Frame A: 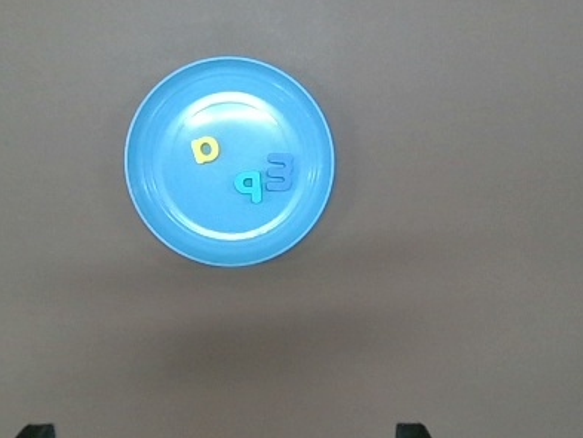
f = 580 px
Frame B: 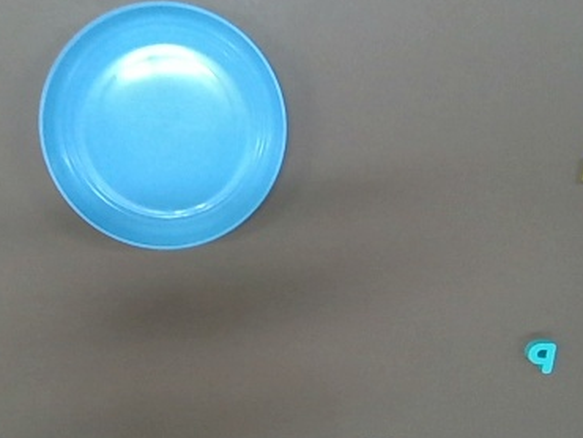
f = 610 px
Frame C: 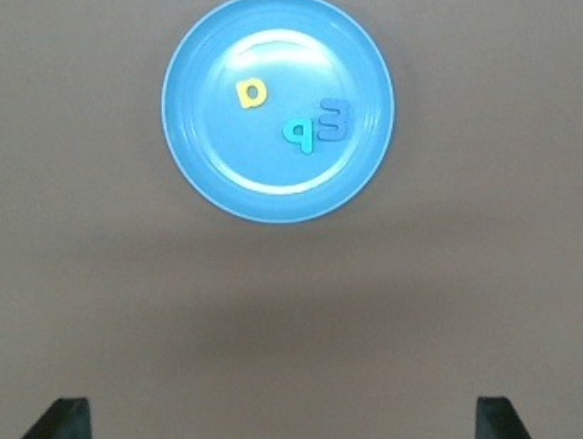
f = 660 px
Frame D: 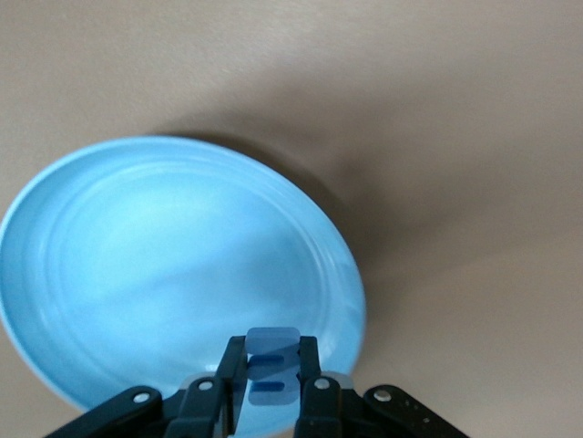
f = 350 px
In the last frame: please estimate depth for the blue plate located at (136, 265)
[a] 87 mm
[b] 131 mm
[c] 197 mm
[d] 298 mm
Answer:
c
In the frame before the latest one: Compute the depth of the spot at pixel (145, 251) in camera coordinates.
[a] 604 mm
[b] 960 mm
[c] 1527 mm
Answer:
a
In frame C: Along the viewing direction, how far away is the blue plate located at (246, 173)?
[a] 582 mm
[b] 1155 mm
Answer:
a
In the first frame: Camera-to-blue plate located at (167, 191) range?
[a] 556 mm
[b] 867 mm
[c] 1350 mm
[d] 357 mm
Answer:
a
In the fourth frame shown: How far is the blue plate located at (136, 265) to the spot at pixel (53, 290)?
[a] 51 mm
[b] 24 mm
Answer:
a
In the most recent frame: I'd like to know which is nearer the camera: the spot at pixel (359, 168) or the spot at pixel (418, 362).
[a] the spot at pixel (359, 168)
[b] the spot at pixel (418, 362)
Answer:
a
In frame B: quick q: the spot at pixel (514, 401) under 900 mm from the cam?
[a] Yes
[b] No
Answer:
a
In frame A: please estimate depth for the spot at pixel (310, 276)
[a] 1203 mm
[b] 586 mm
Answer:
b
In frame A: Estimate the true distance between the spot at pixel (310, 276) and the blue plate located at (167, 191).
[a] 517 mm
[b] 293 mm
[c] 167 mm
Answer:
c
